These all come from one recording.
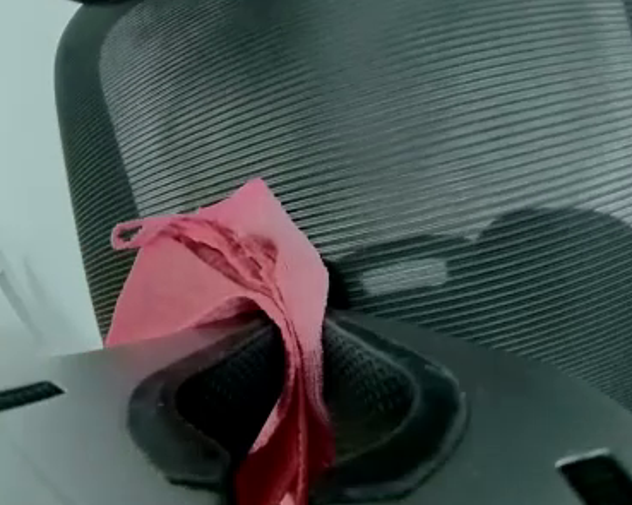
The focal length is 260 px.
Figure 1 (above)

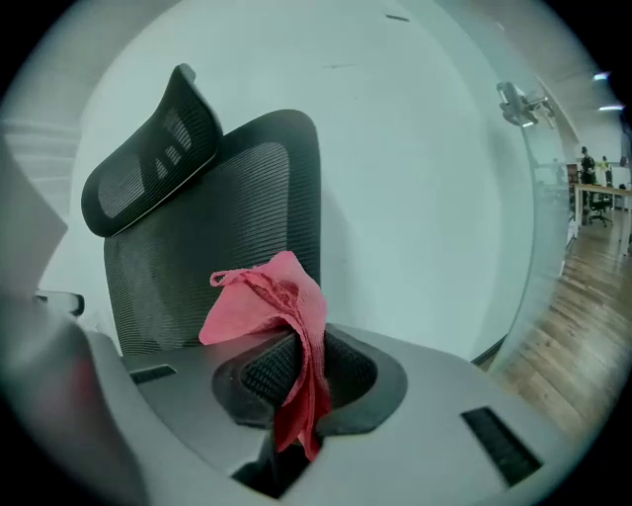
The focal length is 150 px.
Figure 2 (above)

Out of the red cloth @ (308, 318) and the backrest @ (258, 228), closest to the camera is the red cloth.
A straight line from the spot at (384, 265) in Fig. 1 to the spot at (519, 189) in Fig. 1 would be 7.8 centimetres long.
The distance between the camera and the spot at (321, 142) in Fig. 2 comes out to 22.9 centimetres.
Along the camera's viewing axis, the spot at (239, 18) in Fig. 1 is 11.5 centimetres out.
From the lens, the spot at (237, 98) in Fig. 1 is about 13.3 centimetres away.
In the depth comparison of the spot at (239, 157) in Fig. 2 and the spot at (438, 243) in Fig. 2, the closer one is the spot at (239, 157) in Fig. 2.
